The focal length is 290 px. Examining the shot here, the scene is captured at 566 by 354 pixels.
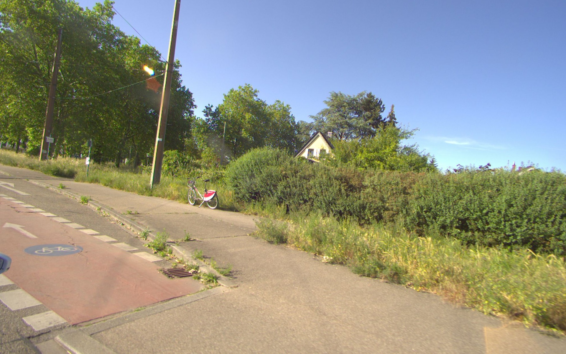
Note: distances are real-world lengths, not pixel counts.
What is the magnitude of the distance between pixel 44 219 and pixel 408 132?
13.6 m

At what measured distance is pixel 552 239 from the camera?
258 inches

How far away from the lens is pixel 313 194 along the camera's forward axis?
9792 millimetres

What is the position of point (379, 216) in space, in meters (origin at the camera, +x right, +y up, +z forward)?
(2.90, -0.91, 8.87)

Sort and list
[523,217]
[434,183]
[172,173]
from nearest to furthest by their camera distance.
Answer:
[523,217] → [434,183] → [172,173]

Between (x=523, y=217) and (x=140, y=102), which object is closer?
(x=523, y=217)

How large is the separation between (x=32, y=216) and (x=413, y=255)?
848cm

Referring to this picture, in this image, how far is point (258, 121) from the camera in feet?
184

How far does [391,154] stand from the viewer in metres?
13.9

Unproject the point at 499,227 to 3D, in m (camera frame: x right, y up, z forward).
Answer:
(5.19, -0.97, 7.03)

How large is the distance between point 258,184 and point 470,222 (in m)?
6.70

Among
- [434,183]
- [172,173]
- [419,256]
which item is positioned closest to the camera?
[419,256]

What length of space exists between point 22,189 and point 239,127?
137 ft

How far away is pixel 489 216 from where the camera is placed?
717 centimetres

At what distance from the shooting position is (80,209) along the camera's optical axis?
8.72 metres

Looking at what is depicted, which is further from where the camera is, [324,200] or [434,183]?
[324,200]

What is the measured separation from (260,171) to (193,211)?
2.93 metres

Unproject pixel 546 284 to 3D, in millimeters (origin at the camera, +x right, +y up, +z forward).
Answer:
(3353, -1225, 3725)

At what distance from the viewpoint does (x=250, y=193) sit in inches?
445

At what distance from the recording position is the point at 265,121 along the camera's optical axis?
183 feet

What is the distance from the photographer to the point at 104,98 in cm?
2752

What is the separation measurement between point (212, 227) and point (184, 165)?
14473mm

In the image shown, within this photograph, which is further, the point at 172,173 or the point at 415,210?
the point at 172,173
